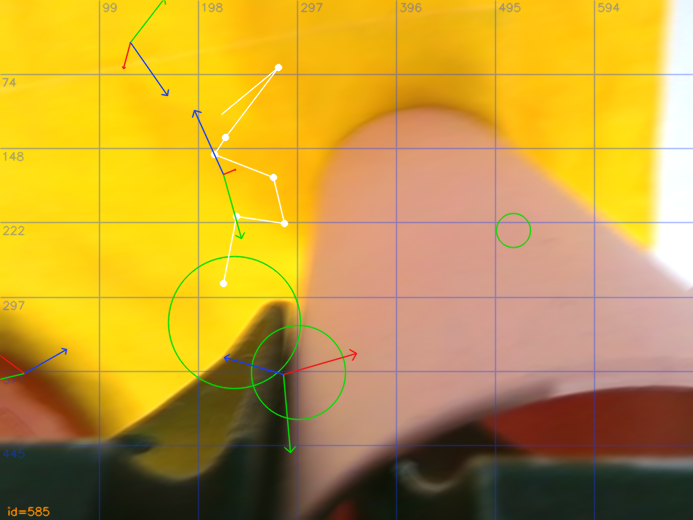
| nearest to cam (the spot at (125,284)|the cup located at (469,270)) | the cup located at (469,270) |
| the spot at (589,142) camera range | 19 centimetres |
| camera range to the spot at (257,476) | 7 centimetres |
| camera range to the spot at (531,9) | 17 centimetres |
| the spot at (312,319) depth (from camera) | 11 centimetres |
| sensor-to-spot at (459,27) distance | 17 centimetres |
